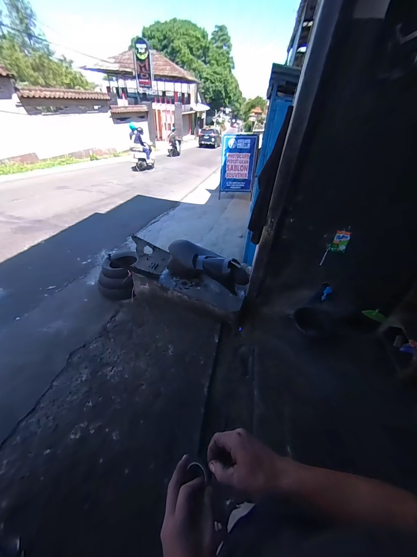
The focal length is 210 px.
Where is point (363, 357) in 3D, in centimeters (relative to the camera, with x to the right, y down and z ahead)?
(116.9, 59.0, 156.4)

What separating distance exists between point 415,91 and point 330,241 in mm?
767

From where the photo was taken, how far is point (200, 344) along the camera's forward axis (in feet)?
5.492

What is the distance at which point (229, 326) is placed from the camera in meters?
1.803

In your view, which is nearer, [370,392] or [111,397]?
[370,392]

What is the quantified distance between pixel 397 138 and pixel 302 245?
0.714 metres

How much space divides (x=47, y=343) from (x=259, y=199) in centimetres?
204.2

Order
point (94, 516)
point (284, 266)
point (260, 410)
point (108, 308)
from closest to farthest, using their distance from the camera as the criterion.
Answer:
point (94, 516), point (260, 410), point (284, 266), point (108, 308)

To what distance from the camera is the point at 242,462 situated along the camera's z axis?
0.343 metres

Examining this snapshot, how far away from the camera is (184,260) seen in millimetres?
1724

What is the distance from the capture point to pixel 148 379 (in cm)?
151.3

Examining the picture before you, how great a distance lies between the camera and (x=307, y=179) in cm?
120.2

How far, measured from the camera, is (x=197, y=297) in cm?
184.0

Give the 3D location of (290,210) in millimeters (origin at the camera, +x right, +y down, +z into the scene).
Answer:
(526, -436, 1339)

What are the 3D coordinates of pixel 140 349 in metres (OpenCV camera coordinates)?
(-0.550, 0.579, 1.688)

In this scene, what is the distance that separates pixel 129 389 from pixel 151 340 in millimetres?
386

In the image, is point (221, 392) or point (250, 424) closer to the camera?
point (250, 424)

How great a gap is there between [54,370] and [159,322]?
881 millimetres

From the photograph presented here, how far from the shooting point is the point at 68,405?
1382 millimetres

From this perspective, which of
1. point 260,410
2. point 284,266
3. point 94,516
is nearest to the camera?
point 94,516

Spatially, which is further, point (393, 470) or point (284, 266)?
point (284, 266)

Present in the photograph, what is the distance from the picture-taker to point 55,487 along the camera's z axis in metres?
1.039

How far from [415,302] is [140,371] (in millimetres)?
1915
